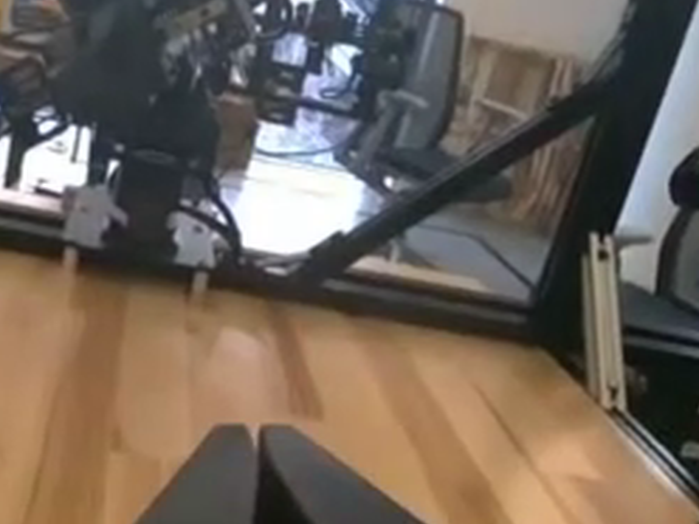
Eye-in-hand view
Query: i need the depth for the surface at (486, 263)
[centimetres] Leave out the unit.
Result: 91.1
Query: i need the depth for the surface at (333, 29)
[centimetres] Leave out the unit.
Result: 315.6
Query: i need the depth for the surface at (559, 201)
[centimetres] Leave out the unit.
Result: 82.4
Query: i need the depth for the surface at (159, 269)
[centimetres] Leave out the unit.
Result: 74.1
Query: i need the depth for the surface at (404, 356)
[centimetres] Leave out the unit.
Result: 72.0
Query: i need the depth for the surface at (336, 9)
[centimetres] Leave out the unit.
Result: 316.1
